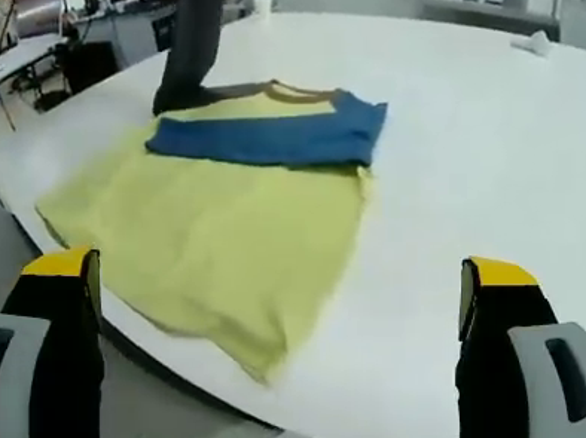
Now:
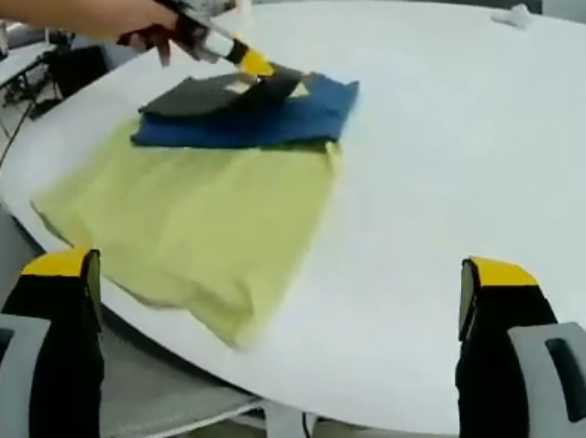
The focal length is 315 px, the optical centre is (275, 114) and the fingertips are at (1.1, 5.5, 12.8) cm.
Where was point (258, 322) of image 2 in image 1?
[289, 357]
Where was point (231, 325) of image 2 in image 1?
[262, 362]
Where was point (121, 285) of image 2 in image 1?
[135, 308]
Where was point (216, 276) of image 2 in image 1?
[243, 306]
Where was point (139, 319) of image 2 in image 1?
[158, 349]
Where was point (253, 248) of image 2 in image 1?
[283, 277]
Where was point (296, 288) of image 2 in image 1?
[328, 321]
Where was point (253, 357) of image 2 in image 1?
[283, 392]
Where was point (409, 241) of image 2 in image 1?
[441, 274]
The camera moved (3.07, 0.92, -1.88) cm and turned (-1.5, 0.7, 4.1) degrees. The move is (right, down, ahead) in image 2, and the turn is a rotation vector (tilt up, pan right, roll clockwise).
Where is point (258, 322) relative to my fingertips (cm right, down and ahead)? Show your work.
Same point in image 1: (289, 357)
Lens distortion: too large to triangulate
Depth ≈ 18.9 cm
Right of the camera ≈ -1.3 cm
Down from the camera ≈ 14.9 cm
From the fingertips = (right, down, depth) - fingertips = (-1.3, 14.9, 18.9) - (1.1, 5.5, 12.8) = (-2.4, 9.4, 6.1) cm
Would closing now pinch that exact spot? no
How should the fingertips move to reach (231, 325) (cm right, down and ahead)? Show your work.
Same point in image 1: (262, 362)
Lens distortion: too large to triangulate
Depth ≈ 18.4 cm
Right of the camera ≈ -3.1 cm
Down from the camera ≈ 14.9 cm
From the fingertips = (right, down, depth) - fingertips = (-3.1, 14.9, 18.4) - (1.1, 5.5, 12.8) = (-4.2, 9.4, 5.6) cm
Would closing now pinch that exact spot? no
